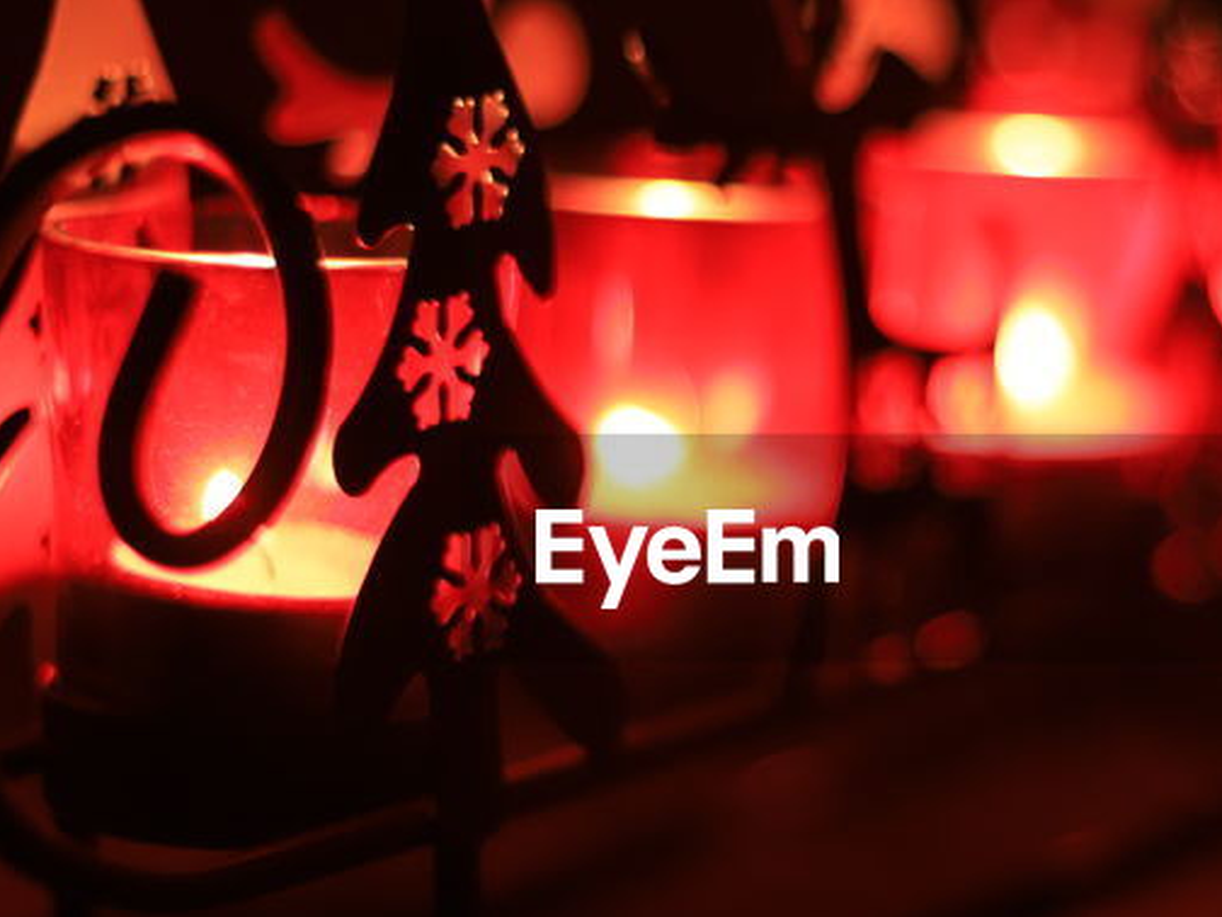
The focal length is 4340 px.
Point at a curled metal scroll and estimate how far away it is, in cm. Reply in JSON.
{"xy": [117, 471], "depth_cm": 41.4}
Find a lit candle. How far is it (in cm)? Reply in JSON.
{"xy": [238, 619], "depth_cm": 42.6}
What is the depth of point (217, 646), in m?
0.43
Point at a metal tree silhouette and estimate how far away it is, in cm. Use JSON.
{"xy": [457, 399], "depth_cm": 42.3}
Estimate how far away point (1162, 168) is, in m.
0.57
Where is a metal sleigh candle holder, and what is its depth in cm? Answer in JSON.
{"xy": [253, 549], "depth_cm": 43.1}
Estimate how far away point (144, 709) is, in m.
0.43
